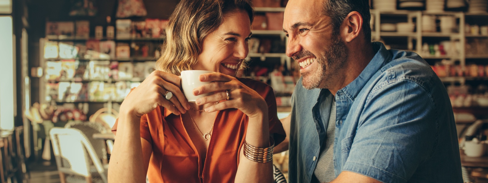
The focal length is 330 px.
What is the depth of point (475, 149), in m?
2.06
